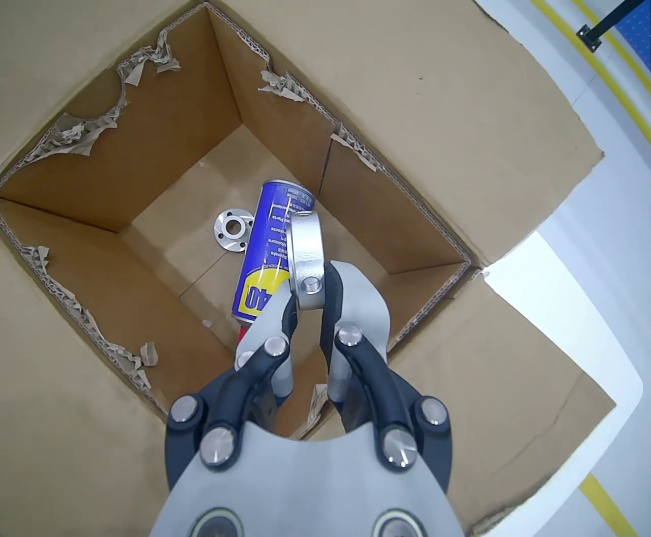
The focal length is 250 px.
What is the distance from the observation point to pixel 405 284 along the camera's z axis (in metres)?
0.248

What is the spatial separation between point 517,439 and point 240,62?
353 millimetres

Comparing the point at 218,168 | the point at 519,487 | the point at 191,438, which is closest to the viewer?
the point at 191,438

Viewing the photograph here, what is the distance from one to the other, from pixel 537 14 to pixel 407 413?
2.081 m

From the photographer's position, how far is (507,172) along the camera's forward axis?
164 millimetres

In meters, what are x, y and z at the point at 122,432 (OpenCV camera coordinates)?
(-0.132, 0.111, 0.154)

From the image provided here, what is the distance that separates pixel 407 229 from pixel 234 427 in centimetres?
19.3

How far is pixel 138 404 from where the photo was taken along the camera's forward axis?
0.161 m

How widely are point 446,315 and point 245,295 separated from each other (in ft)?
0.607

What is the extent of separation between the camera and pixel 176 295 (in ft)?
1.006

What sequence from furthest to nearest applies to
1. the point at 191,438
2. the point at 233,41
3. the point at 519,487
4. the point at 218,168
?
the point at 218,168 > the point at 233,41 > the point at 519,487 > the point at 191,438

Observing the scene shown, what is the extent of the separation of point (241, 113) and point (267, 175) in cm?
8.0

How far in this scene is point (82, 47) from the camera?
0.154 meters

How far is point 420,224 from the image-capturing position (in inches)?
7.49

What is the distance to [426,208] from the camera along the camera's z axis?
17.6 cm

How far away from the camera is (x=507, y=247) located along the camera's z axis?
0.555 feet

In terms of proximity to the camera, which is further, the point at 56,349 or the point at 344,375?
the point at 56,349

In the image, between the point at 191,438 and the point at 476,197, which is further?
the point at 476,197

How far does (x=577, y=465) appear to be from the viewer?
1.142 feet

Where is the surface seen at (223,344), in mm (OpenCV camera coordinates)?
(-124, 100, 308)

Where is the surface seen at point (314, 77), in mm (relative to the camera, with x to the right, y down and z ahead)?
(-6, -131, 168)

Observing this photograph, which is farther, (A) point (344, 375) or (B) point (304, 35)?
(B) point (304, 35)

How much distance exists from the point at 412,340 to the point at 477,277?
6.5 cm
